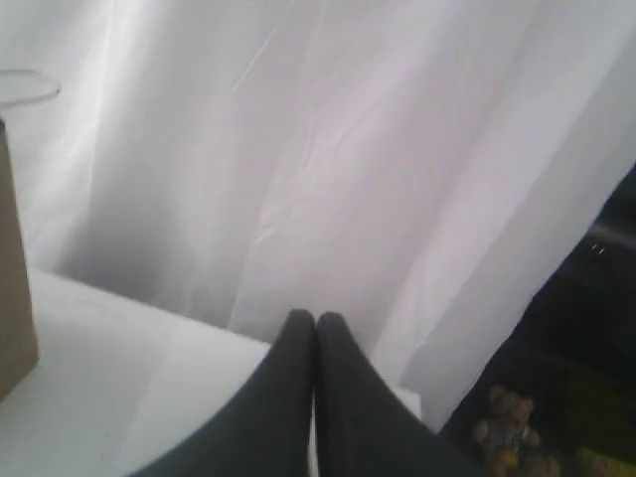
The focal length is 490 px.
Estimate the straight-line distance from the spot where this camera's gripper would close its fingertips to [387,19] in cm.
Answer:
52.0

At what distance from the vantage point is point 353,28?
22.53 inches

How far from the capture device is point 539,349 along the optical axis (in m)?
1.886

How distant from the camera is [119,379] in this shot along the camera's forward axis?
0.592 metres

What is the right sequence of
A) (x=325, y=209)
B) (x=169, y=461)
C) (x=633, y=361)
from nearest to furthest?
(x=169, y=461) < (x=325, y=209) < (x=633, y=361)

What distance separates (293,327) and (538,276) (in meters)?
0.657

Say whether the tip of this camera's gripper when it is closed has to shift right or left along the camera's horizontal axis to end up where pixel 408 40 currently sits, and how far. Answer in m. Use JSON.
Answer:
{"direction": "right", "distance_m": 0.108}

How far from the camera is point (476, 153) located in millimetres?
619

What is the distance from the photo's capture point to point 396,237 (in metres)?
0.693

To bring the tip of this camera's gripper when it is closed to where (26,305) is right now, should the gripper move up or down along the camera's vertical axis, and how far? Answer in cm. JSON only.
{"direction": "down", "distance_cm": 5.6}

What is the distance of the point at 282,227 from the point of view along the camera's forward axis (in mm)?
707

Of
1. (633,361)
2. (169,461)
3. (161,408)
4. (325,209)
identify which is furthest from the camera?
(633,361)

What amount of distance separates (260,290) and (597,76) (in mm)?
528

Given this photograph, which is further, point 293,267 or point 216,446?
point 293,267

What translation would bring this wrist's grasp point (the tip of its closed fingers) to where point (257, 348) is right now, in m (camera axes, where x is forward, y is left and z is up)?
(0.580, 0.084, -0.154)

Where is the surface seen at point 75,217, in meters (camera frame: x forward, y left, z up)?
(0.731, 0.358, 0.001)

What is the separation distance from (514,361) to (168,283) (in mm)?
1425

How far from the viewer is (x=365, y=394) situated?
8.1 centimetres

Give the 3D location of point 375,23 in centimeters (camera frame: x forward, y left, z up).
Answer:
(56.8, -6.7, 22.4)

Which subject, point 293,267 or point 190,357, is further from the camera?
point 293,267

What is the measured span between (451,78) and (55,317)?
57.6 cm

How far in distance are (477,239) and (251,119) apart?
34.3cm

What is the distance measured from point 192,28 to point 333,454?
60.5cm

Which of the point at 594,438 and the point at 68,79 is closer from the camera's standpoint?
the point at 68,79

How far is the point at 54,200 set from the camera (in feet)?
2.370

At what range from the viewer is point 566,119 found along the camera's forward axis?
0.576 meters

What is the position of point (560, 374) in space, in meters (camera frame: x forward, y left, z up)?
(1.806, -0.891, -0.571)
